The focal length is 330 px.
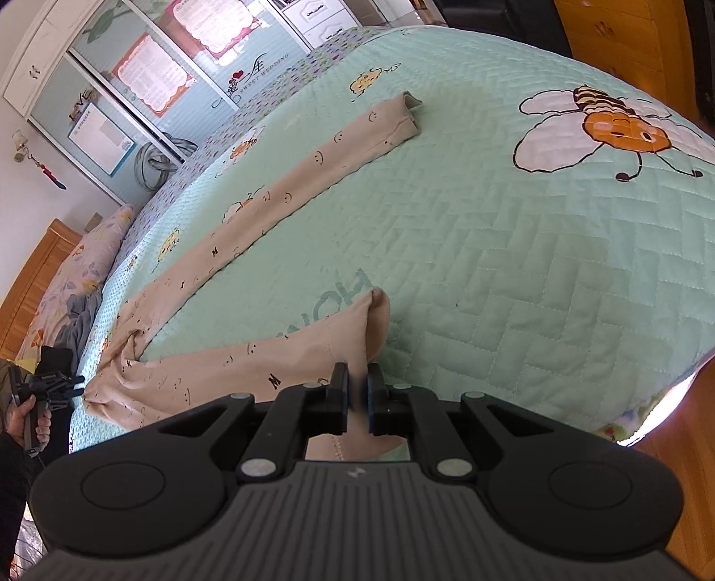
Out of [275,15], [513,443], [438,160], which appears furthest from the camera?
[275,15]

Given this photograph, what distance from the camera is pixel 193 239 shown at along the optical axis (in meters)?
0.59

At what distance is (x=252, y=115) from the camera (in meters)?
1.05

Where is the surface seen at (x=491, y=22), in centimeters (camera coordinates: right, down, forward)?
(47.9, -99.0, 84.2)

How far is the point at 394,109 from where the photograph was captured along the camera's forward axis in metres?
0.30

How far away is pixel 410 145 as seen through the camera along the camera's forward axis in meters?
0.30

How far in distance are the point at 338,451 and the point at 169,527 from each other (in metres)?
0.13

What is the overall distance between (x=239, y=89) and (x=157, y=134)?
0.79m

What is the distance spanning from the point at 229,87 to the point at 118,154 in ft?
3.74

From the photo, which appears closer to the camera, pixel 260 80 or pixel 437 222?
pixel 437 222

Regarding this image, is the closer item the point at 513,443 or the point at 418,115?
the point at 513,443

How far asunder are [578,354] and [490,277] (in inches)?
2.58

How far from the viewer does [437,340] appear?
0.18m

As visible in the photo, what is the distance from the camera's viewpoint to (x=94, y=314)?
105.1cm

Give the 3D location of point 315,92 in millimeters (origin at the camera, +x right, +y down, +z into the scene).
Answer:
(-101, -460, 660)

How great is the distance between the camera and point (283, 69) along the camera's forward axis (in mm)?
2012

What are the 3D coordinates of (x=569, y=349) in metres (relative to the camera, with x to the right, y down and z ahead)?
(0.096, 0.025, 0.130)

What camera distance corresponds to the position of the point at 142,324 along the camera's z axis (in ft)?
1.66

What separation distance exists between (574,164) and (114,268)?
1.77m

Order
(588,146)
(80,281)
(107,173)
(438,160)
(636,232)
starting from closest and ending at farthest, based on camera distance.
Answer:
1. (636,232)
2. (588,146)
3. (438,160)
4. (80,281)
5. (107,173)

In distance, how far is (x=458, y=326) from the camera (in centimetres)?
17.3

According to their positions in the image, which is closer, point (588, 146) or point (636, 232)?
point (636, 232)

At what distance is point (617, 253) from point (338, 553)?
0.562 feet
